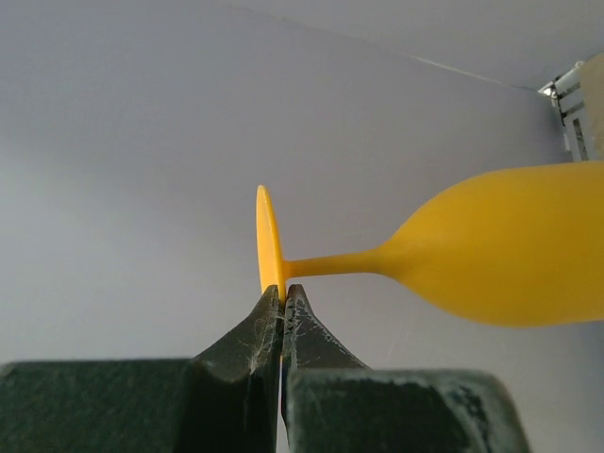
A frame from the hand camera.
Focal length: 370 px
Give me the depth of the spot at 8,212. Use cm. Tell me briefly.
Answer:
Around 29.8 cm.
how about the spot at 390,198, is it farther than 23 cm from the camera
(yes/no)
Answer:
yes
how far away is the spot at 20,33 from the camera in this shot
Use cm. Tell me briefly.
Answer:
I'd estimate 33.2 cm.
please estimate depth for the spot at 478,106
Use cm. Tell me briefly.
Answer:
It's 50.1 cm away.
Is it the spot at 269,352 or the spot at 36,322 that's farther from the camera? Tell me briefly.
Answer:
The spot at 36,322, I'd say.
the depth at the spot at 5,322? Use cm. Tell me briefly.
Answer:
It's 28.0 cm away.
